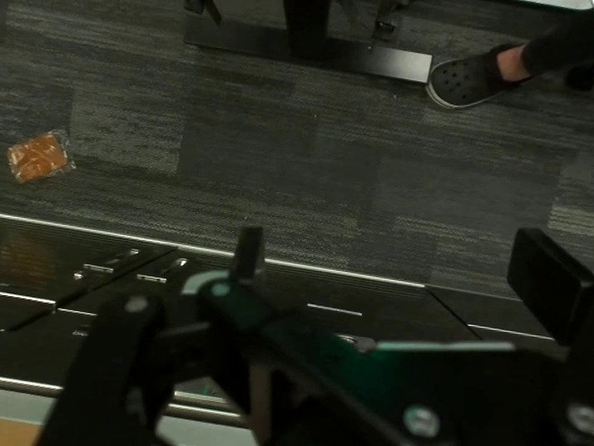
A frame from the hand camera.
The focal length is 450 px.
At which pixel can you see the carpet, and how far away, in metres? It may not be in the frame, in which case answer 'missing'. 280,155, 1.34 meters
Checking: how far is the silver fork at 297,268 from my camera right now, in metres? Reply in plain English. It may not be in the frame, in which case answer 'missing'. missing
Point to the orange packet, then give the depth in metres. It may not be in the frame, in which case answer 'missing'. 38,157, 1.37 meters
